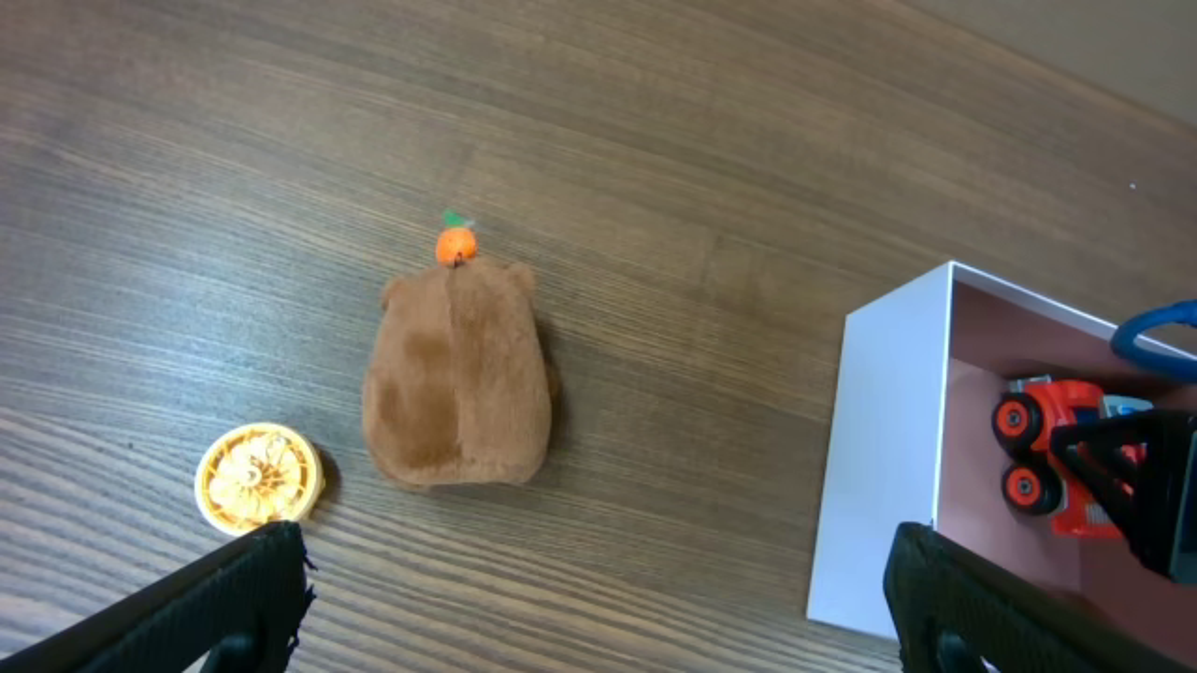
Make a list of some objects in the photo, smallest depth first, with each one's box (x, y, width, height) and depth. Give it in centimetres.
1. brown plush toy: [363, 249, 189, 239], 25.2 cm
2. white box: [806, 262, 391, 404], 30.0 cm

